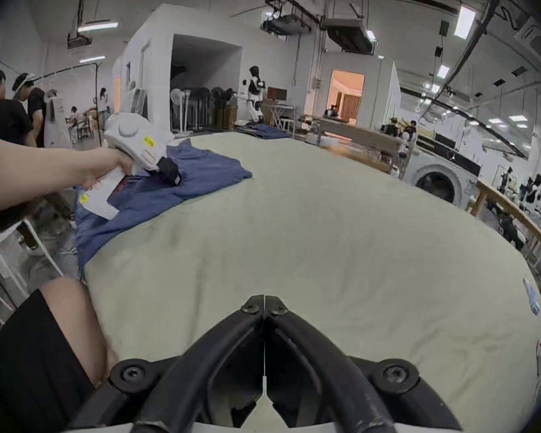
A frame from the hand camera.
point (375,323) distance from lens (millimeters)	197
farther from lens, point (156,113) or point (328,206)	point (156,113)
farther object (point (266,160) | point (170,108))	point (170,108)
